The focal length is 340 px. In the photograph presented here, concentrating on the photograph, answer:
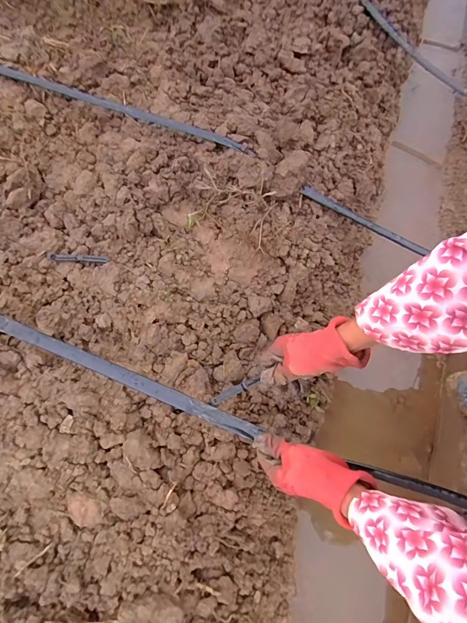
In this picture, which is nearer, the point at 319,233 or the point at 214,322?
the point at 214,322

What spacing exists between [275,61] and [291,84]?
0.071m

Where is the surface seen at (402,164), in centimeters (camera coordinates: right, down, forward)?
(47.9, -41.6, 97.0)

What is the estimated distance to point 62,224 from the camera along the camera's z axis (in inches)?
26.25

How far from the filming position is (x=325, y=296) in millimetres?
682

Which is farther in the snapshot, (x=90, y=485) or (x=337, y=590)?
(x=337, y=590)

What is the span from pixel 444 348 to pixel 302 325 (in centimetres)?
31.8

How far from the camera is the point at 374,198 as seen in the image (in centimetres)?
86.0

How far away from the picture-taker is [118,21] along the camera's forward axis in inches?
41.00

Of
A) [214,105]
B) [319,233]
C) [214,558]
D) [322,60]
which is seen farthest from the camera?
[322,60]

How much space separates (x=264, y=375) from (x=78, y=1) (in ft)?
4.308

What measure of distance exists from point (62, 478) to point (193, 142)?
65.7 centimetres

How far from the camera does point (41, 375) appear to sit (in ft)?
1.835

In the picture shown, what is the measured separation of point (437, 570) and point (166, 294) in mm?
491

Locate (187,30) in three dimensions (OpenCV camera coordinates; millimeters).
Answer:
(-129, -780, 950)

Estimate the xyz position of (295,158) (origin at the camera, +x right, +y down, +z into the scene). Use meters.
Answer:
(0.119, -0.296, 0.661)

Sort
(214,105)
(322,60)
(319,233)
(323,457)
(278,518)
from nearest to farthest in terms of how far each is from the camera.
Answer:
(323,457)
(278,518)
(319,233)
(214,105)
(322,60)

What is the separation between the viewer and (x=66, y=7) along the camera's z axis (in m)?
1.079

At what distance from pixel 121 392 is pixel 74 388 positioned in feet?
0.235

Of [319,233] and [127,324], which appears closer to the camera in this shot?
[127,324]

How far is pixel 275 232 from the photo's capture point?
64.3 centimetres

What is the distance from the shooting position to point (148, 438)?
0.541 metres

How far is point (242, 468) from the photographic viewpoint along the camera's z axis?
1.801 feet
